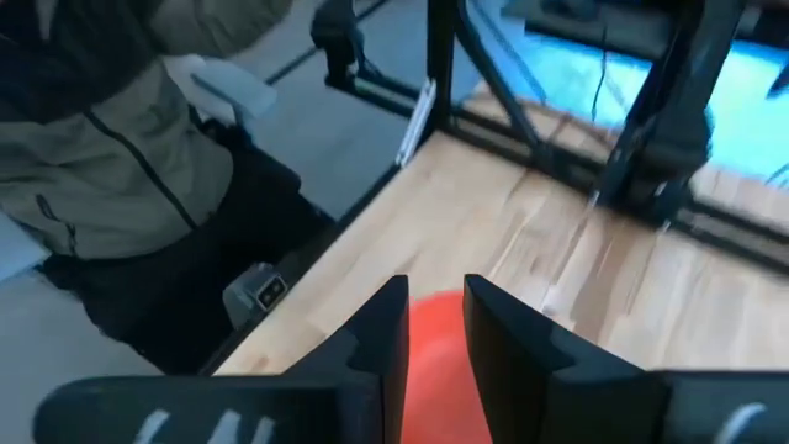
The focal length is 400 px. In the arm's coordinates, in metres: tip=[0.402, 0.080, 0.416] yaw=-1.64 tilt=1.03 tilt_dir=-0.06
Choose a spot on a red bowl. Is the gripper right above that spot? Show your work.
Red bowl: pixel (434, 359)
Where the gripper would land: below the picture
Error right in the picture ≈ 0.011 m
Error up in the picture ≈ 0.069 m
Picture right, in the arm's axes = (cos(yaw), sin(yaw)) = (cos(-1.64), sin(-1.64)) = (-0.069, -0.998)
Picture up, in the arm's axes = (-sin(yaw), cos(yaw)) = (0.998, -0.069)
Move = error right × picture right + error up × picture up = 0.011 × (-0.069, -0.998) + 0.069 × (0.998, -0.069) = (0.068, -0.016) m
Goal = tip + move = (0.402, 0.080) + (0.068, -0.016) = (0.470, 0.064) m
Distance to move = √(0.068² + (-0.016)²) = 0.070 m
Lined up (within 0.02 m)? 0.070 ≥ 0.02, so no
